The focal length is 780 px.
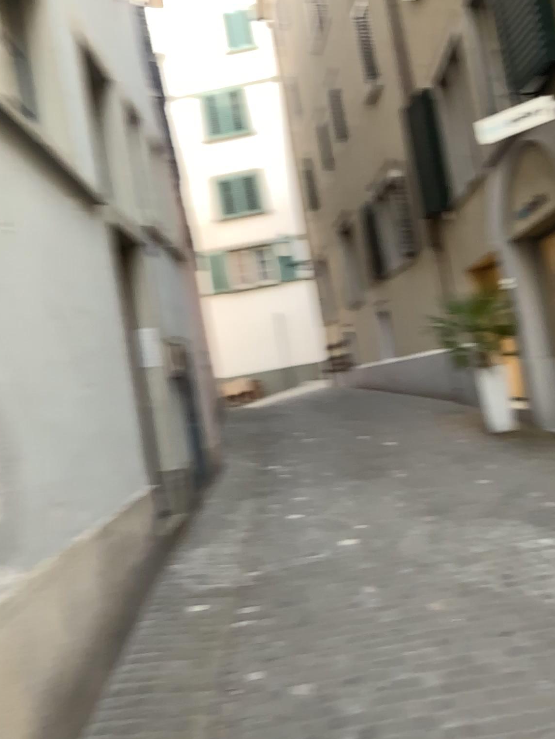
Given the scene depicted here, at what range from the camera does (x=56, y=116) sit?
4922mm

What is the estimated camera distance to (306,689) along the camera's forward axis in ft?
10.2

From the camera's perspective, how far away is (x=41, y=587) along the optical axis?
2793 millimetres

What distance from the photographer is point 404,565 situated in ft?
14.2

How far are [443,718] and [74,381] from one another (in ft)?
7.33

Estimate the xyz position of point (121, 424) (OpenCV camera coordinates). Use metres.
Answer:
(-0.95, 0.34, 4.81)

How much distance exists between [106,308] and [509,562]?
9.32 feet

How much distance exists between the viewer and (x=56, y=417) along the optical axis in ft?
11.2

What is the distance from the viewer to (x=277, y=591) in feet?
14.0

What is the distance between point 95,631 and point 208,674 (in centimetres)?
52

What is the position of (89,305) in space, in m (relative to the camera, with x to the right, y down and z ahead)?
(-1.06, -0.36, 4.41)

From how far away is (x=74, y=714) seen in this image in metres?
2.95

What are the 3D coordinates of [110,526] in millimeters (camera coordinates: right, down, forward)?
(-866, 814, 4089)

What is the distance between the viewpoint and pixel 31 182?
3557 mm

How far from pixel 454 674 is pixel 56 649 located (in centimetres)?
150

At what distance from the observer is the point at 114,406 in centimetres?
466
